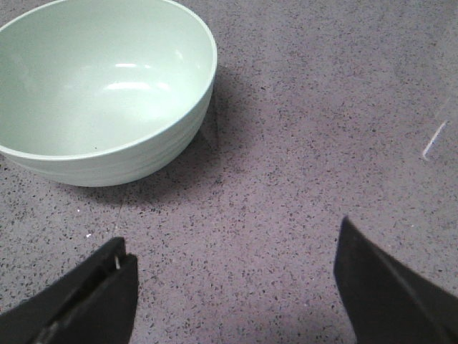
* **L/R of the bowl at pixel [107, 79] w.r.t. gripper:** left
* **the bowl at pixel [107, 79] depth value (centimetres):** 37
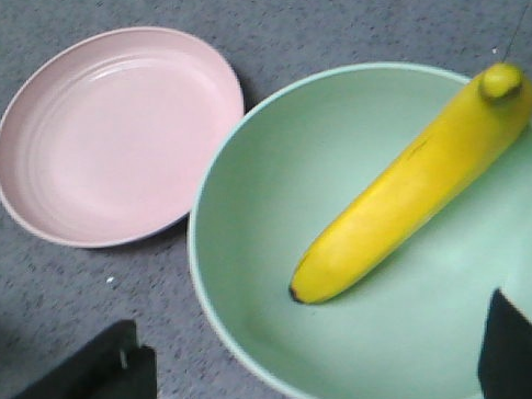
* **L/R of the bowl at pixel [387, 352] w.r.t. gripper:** right
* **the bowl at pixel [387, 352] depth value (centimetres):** 30
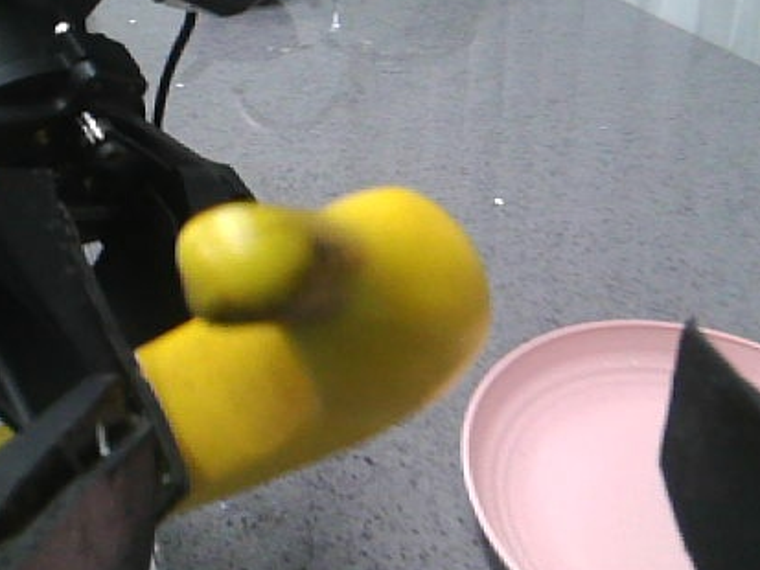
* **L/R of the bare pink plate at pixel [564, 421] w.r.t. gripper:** right
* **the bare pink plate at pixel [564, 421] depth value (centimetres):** 42
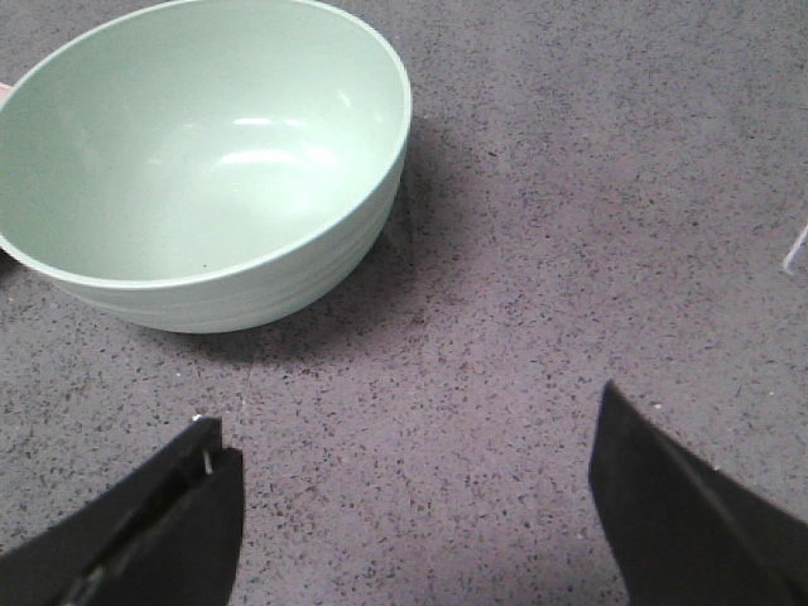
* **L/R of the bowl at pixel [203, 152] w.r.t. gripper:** left
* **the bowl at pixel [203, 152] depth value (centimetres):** 37
